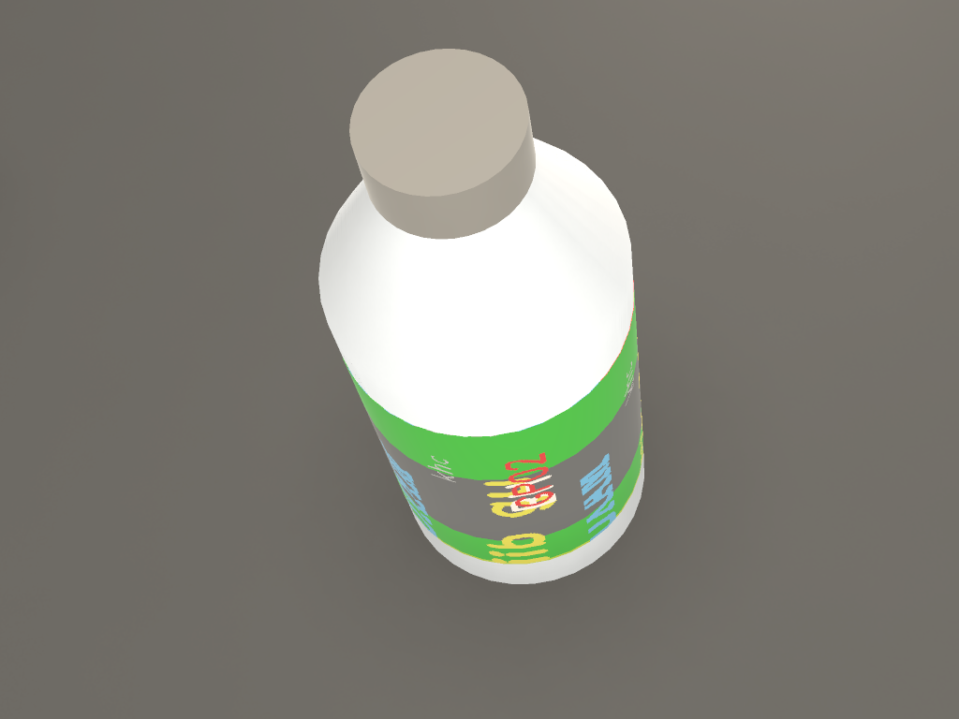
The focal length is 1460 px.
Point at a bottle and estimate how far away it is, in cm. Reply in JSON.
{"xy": [488, 321], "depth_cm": 25.8}
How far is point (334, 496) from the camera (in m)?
0.38
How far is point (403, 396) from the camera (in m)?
0.27
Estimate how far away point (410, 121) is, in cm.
24.2
